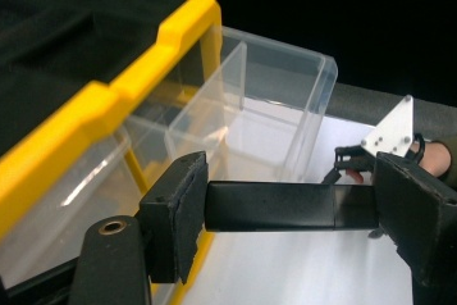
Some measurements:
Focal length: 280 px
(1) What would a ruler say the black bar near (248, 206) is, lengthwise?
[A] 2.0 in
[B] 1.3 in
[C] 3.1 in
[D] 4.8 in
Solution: A
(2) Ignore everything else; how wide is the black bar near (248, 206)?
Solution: 0.5 in
